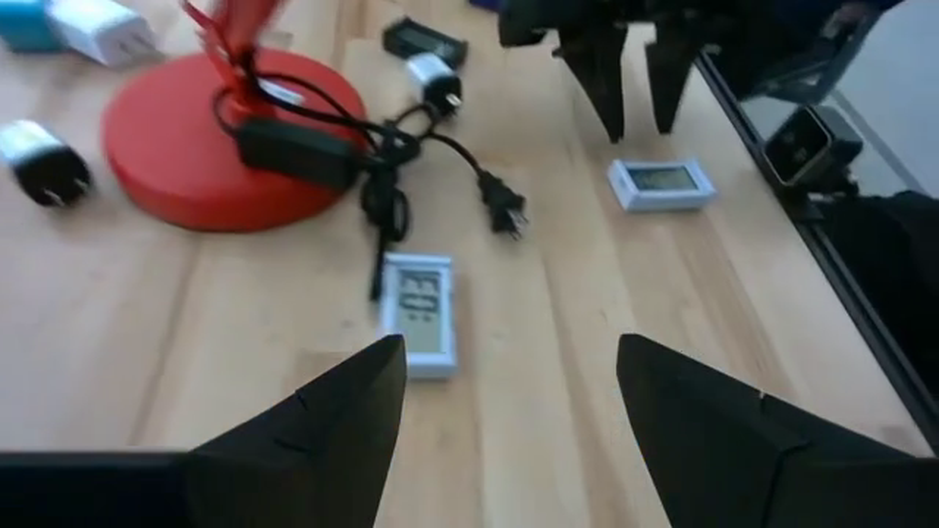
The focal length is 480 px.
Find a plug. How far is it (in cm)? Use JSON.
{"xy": [503, 200], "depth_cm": 27.0}
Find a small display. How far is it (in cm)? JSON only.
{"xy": [669, 178], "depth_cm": 32.1}
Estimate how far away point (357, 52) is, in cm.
37.6
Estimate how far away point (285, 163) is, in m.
0.24
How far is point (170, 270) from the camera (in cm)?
23.6
